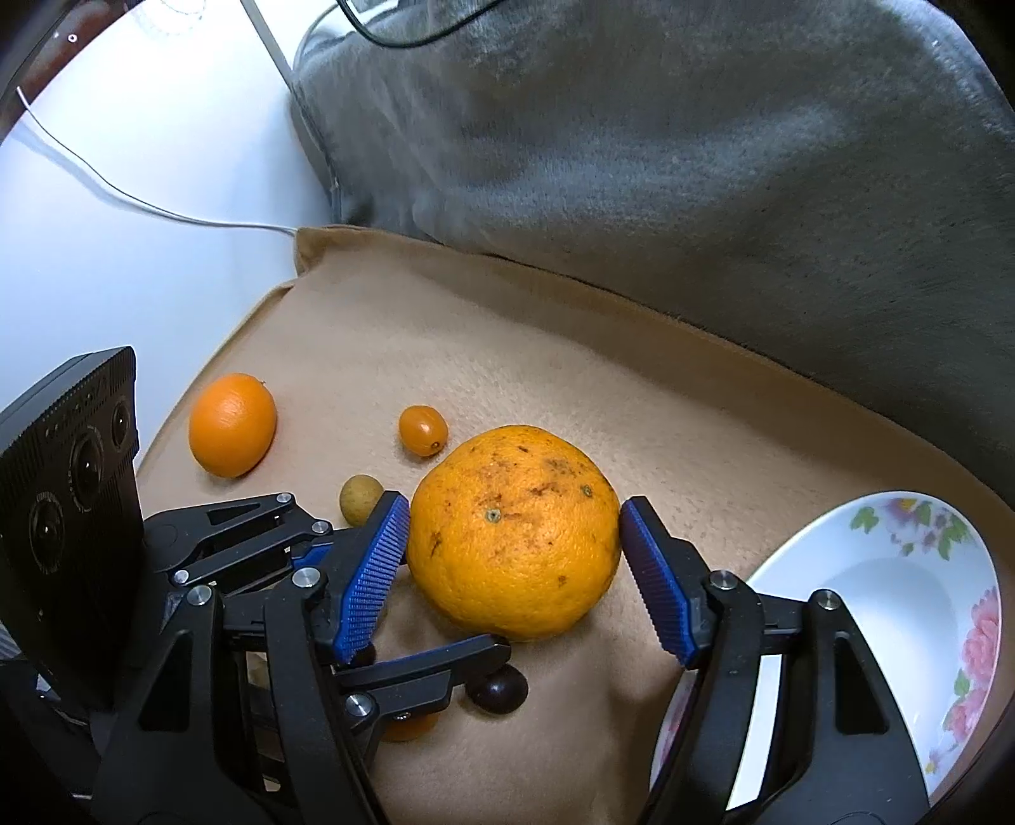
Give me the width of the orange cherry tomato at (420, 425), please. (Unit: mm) About 25 millimeters
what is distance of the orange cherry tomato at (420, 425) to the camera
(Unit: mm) About 190 millimeters
